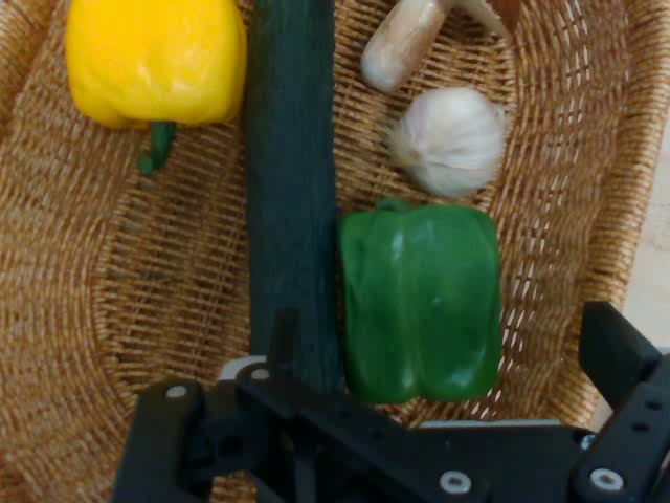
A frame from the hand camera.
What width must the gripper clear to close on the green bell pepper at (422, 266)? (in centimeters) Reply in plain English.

I'd say 5.7 cm.

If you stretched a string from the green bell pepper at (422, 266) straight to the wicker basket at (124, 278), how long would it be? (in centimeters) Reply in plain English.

Somewhere around 15.2 cm.

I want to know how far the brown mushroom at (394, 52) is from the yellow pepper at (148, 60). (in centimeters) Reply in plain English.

Close to 11.0 cm.

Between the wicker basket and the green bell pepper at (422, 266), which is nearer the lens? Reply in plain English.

Going with the green bell pepper.

